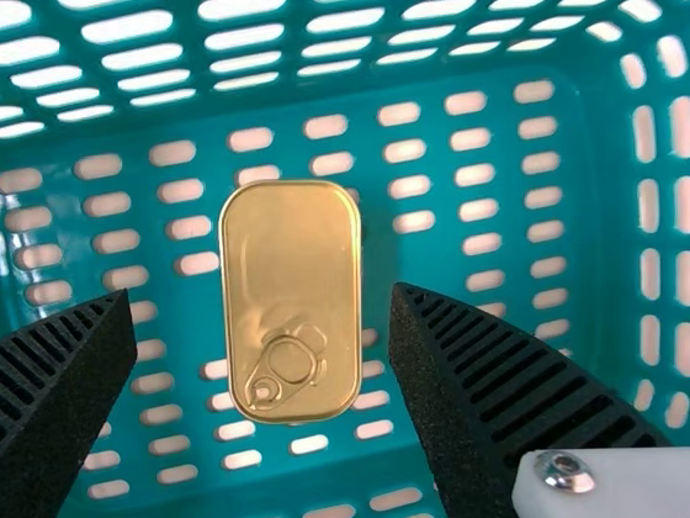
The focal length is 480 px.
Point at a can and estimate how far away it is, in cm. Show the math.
Position in the image: (291, 284)
Opposite edges: (290, 180), (290, 423)
Apparent size = 423 - 180 = 243 px
Real size ~ 10.2 cm
Depth = focal length * real size / apparent size = 480 * 10.2 / 243 = 20.1 cm
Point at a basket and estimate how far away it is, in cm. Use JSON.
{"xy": [445, 265], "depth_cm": 25.6}
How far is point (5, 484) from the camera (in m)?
0.078
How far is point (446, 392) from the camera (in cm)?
9.3
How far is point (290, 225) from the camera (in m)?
0.191
